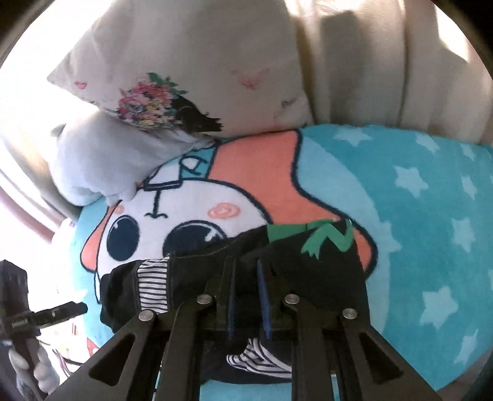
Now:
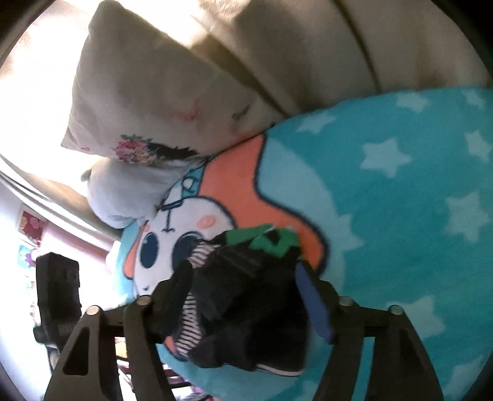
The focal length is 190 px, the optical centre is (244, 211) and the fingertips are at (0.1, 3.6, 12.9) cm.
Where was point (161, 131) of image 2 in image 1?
[208, 86]
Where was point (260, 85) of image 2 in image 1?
[311, 84]
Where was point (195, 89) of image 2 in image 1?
[273, 59]
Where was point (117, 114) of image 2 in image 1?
[168, 39]
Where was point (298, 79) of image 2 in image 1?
[339, 92]
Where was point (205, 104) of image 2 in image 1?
[270, 78]
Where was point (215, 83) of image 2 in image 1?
[292, 62]
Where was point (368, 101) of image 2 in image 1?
[395, 132]
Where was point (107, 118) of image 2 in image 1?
[150, 40]
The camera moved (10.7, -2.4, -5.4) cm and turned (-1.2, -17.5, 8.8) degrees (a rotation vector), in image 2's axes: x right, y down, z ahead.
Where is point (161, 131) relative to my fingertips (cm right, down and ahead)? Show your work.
Same point in image 1: (208, 86)
Lens distortion: significant, but it mostly cancels in the depth
Without the rotation = (208, 86) rotated by (1.2, 17.5, -8.8) degrees = (247, 86)
Shift in x = 247 - 161 = 86 px
Pixels from centre = 247 - 244 = 3 px
Depth = (focal length * move right - pixels from centre * move ahead) / shift = (190 * 10.7 - 3 * (-5.4)) / 86 = (2033 - (-16.2)) / 86 = 2049.2 / 86 = 23.8 cm
Right of the camera: about -12.0 cm
Down from the camera: about -11.7 cm
Offset = (right, down, depth) - fingertips = (-12.0, -11.7, 23.8) - (0.1, 3.6, 12.9) = (-12.1, -15.3, 10.9) cm
Is that point where the fingertips would close? no
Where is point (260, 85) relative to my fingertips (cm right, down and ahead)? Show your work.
Same point in image 1: (311, 84)
Lens distortion: too large to triangulate
Depth: about 23.4 cm
Right of the camera: about 2.4 cm
Down from the camera: about -18.6 cm
Offset = (right, down, depth) - fingertips = (2.4, -18.6, 23.4) - (0.1, 3.6, 12.9) = (2.3, -22.2, 10.5) cm
Is that point where the fingertips would close? no
